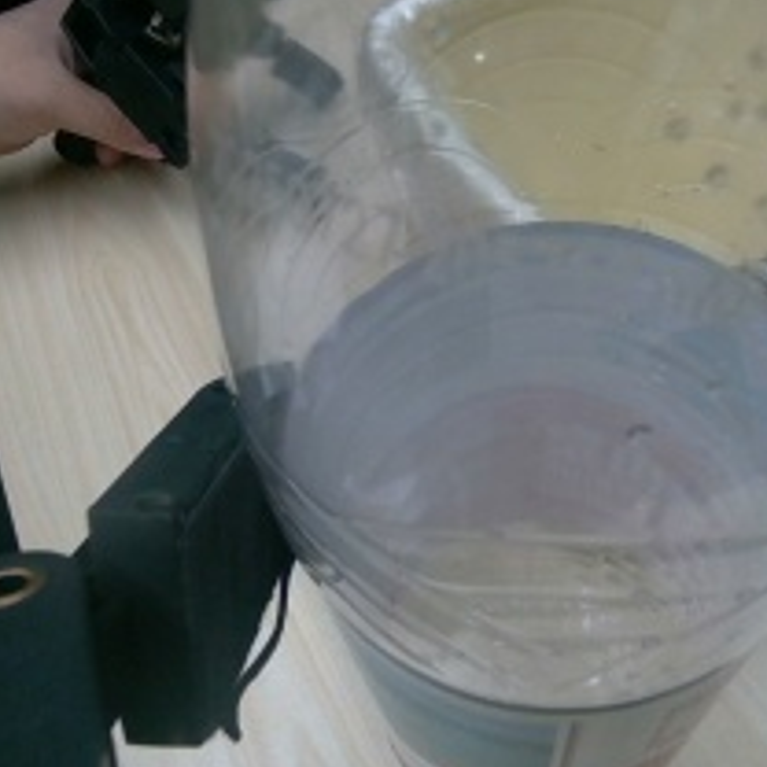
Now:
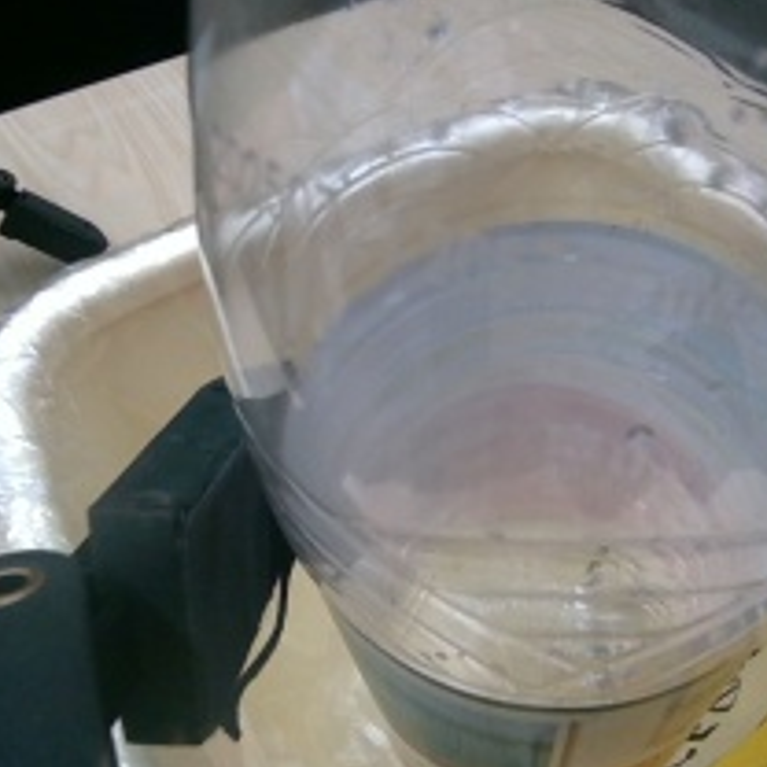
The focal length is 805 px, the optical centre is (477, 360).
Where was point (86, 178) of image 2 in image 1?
[311, 43]
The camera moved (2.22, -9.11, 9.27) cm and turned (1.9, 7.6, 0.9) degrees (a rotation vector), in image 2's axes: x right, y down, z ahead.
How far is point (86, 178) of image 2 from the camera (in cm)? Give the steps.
Same point in image 1: (311, 43)
Lens distortion: small
Corrected for the turn = (311, 43) rotated by (-1.9, -7.6, -0.9) degrees = (194, 66)
Parallax in y = 66 − 178 = -112 px
Pixels from centre = 66 − 360 = -294 px
Depth = (focal length × move down − pixels from centre × move ahead) / parallax = (805 × (-9.11) − (-294) × 9.27) / (-112) = (-7333.55 − (-2725.38)) / (-112) = -4608.17 / (-112) = 41.1 cm
